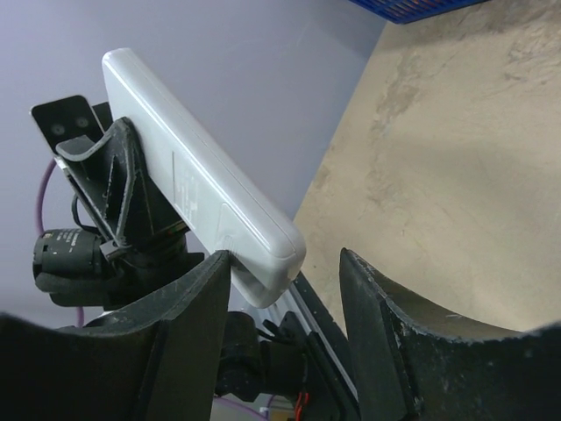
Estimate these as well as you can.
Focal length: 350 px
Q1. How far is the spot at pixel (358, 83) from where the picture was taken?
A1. 60.5 cm

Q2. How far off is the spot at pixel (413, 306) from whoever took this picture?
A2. 8.4 cm

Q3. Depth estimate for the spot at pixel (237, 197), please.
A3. 12.6 cm

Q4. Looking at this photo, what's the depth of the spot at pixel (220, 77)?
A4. 57.0 cm

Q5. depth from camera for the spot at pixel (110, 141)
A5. 18.1 cm

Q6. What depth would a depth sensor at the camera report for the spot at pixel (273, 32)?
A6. 56.7 cm

